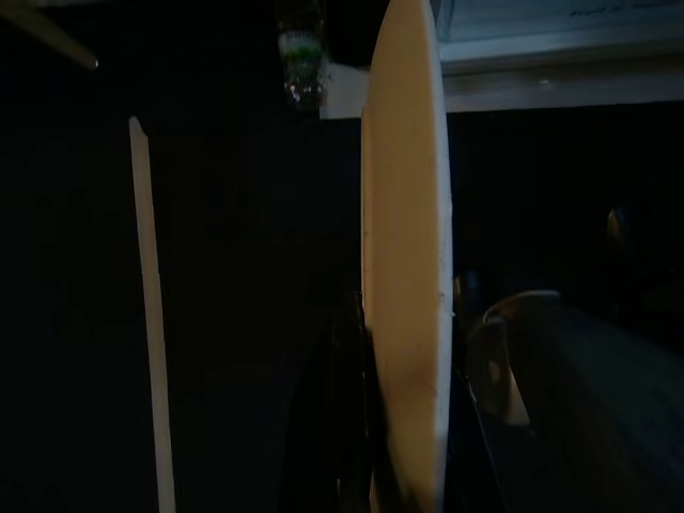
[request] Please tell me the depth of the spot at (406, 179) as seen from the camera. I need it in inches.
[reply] 2.9 inches
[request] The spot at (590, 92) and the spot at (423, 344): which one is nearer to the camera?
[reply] The spot at (423, 344)
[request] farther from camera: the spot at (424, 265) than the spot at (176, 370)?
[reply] No
